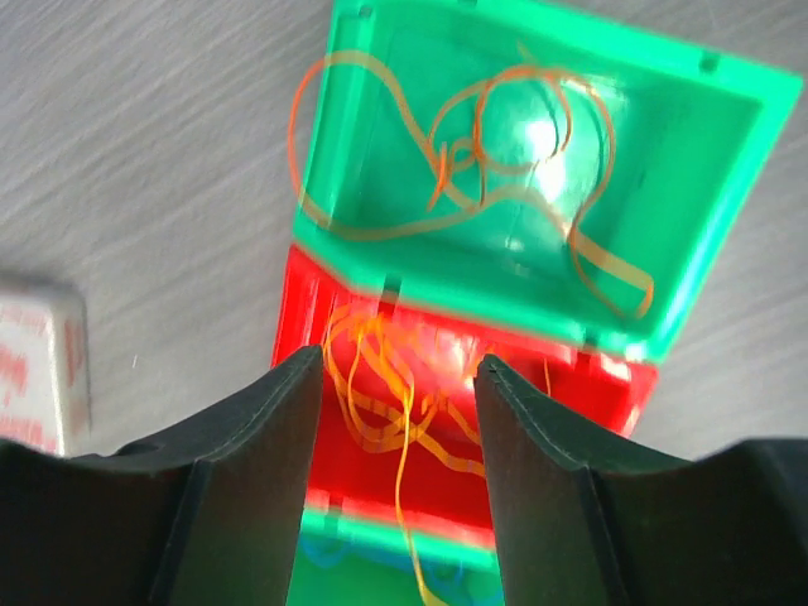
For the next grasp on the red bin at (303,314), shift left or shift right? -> Left.
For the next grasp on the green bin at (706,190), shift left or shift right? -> Right.
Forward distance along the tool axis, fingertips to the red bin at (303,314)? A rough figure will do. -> About 3 inches.
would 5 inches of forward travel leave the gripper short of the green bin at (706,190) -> No.
